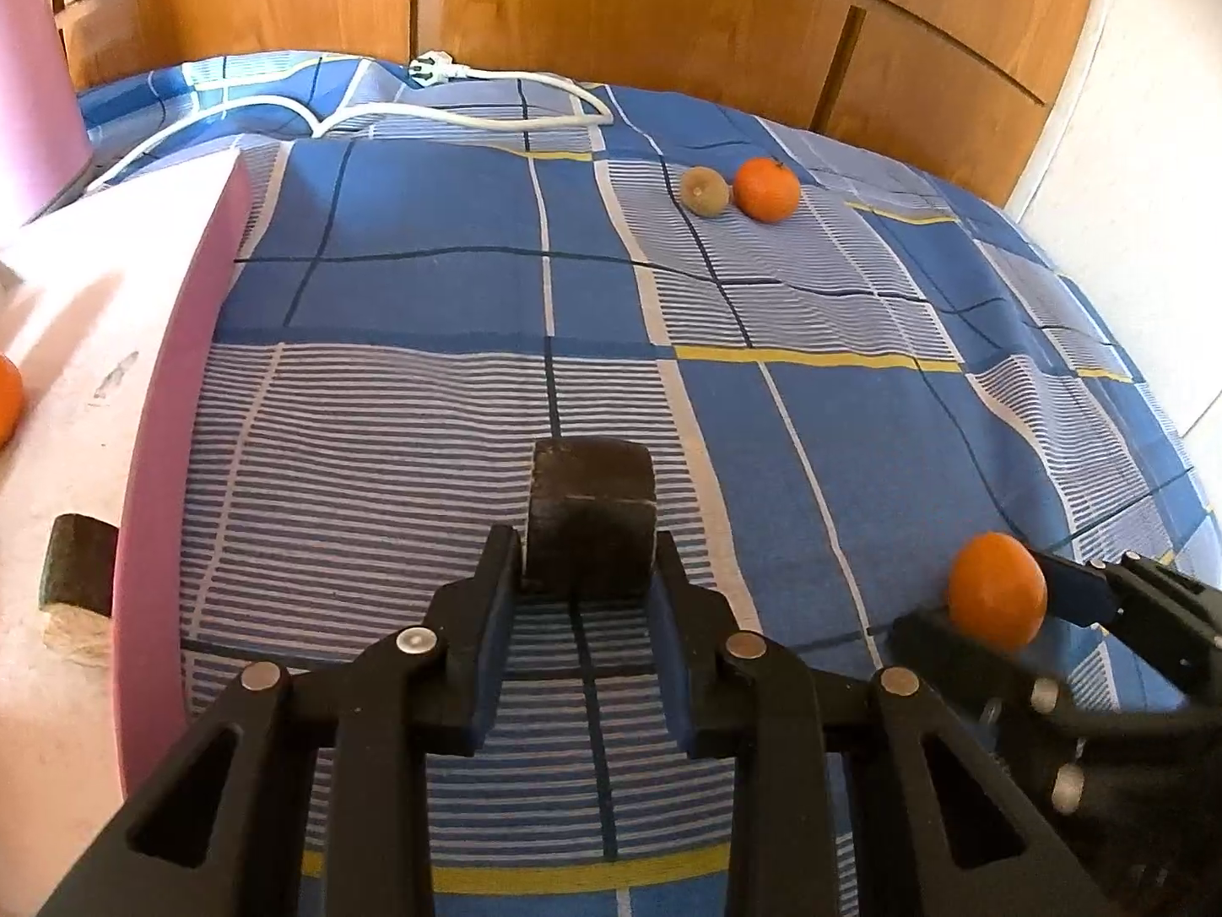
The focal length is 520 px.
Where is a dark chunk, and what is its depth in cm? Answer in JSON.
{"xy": [591, 515], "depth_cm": 10.3}
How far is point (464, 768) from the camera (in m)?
0.086
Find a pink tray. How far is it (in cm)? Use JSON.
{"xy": [186, 360], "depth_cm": 11.9}
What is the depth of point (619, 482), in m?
0.106
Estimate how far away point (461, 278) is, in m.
0.190
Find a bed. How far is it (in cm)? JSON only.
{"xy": [835, 428], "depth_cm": 16.8}
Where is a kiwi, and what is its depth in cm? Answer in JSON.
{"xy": [705, 191], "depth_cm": 24.4}
